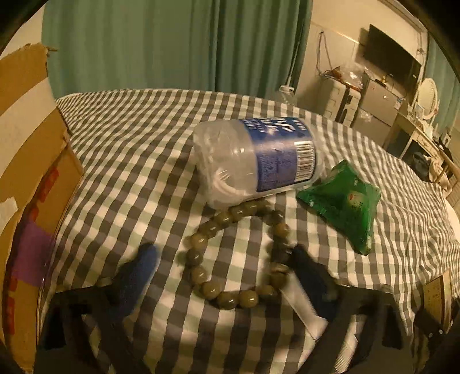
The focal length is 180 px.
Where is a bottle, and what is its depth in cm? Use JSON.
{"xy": [249, 158], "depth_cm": 9.8}
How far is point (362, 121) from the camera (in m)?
1.01
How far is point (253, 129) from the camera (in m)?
0.10
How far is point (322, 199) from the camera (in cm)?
12.9
